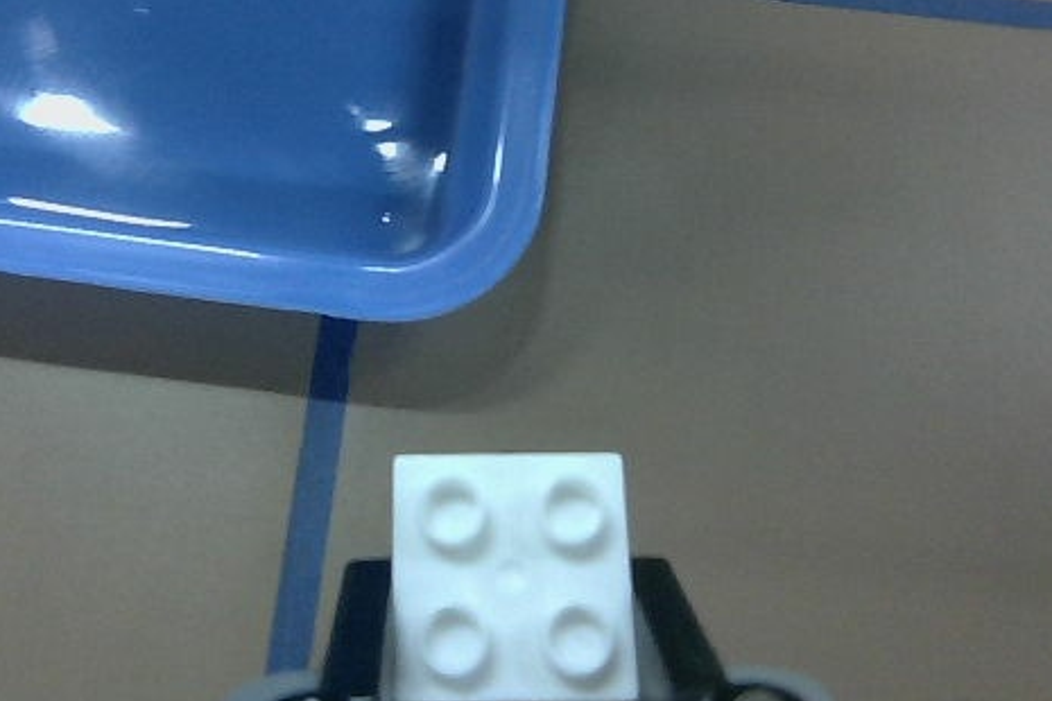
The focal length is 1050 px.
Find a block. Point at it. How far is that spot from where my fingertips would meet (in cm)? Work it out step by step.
Where the fingertips would meet: pixel (505, 627), depth ≈ 16.0 cm
Block: pixel (510, 543), depth ≈ 14.0 cm
Forward = object depth − fingertip depth = 14.0 − 16.0 = -2.0 cm
Right of the fingertips ≈ -0.1 cm
Down from the fingertips ≈ -1.8 cm
Total distance = √(forward² + right² + down²) = √((-2.0)² + (-0.1)² + (-1.8)²) = 2.7 cm
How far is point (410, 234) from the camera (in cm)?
28.1
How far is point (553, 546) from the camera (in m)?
0.140
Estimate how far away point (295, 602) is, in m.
0.252
